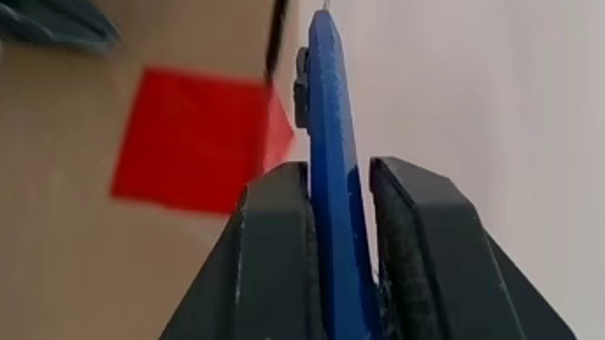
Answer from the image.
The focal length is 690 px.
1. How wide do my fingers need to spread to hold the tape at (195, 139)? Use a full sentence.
The breadth of the tape at (195, 139) is about 0.043 m.
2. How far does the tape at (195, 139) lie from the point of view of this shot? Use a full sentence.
Measured from the camera, the tape at (195, 139) is 0.209 m away.
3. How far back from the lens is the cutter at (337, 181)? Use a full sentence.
Along the camera's viewing axis, the cutter at (337, 181) is 0.085 m out.
